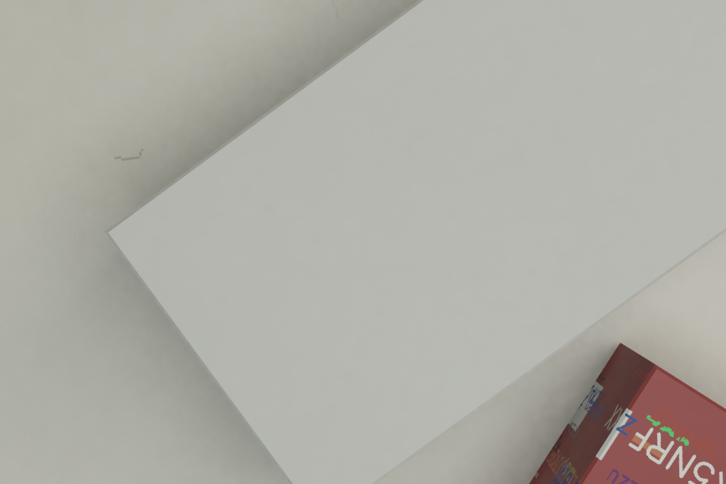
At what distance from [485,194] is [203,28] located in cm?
10.5

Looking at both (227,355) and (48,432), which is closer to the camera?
(227,355)

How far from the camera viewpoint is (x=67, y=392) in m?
0.372

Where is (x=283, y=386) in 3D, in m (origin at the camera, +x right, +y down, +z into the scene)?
(-0.019, 0.035, 0.315)

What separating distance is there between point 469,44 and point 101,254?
5.00 inches

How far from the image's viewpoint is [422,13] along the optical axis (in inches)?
12.25

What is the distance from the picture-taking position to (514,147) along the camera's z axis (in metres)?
0.312

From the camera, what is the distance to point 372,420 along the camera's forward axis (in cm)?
31.5

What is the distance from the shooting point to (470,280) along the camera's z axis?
0.313 m

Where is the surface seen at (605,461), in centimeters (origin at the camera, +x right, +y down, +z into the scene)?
(6.0, 5.4, 32.1)

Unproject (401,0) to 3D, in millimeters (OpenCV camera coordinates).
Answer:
(11, -68, 367)

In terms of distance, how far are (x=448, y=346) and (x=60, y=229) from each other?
0.125 meters

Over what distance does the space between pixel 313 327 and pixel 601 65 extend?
0.307 feet

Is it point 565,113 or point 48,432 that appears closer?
point 565,113

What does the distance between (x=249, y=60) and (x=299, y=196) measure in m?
0.070

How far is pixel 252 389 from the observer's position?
0.315 meters

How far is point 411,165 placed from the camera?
312mm

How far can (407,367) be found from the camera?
31.4cm

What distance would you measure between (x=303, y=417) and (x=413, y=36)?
9.6 centimetres

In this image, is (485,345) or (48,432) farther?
(48,432)

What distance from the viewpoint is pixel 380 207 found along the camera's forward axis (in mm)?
313
